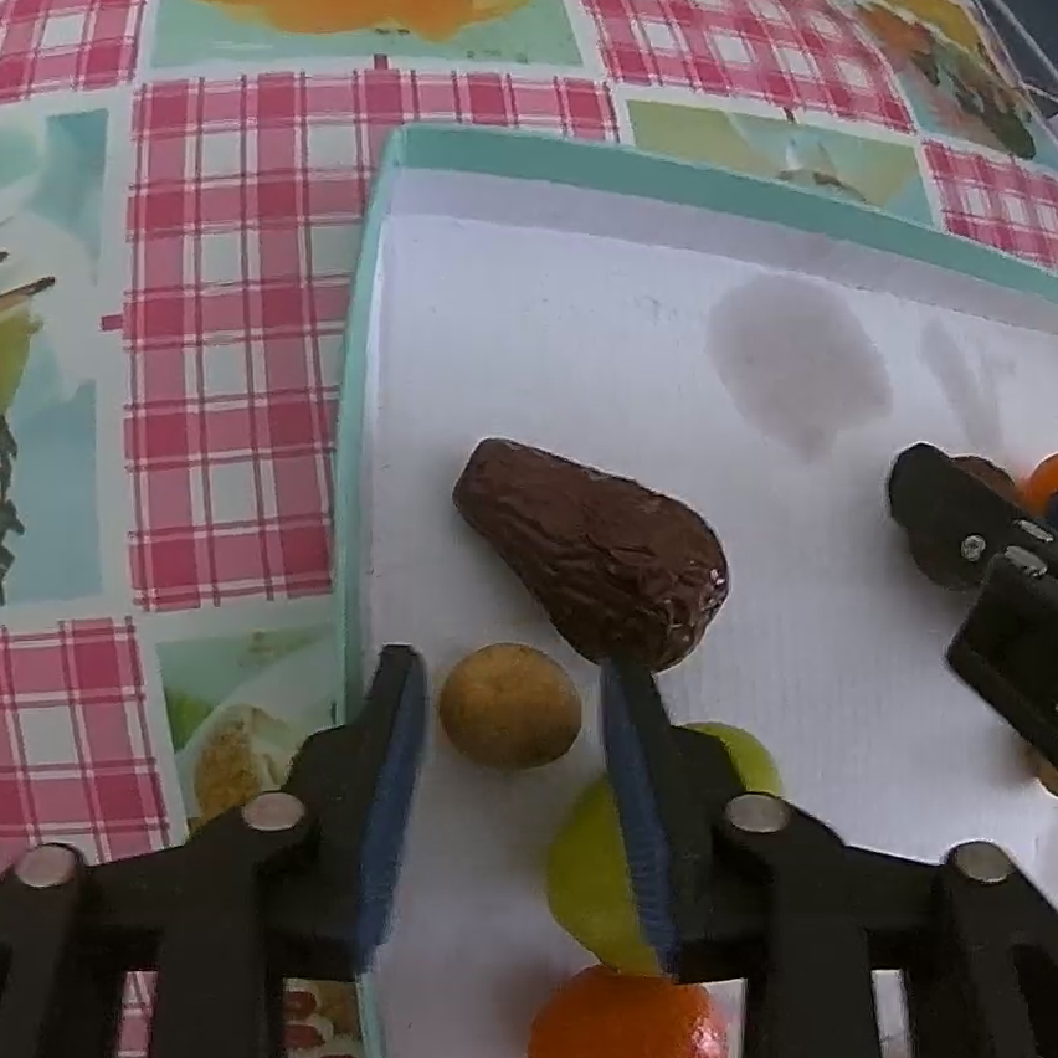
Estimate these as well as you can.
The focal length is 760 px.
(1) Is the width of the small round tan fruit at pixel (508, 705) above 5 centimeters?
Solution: no
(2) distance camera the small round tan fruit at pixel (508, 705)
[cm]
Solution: 12.8
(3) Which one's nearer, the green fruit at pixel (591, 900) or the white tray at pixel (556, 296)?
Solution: green fruit
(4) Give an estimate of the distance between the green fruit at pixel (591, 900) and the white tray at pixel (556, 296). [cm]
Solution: 12.5
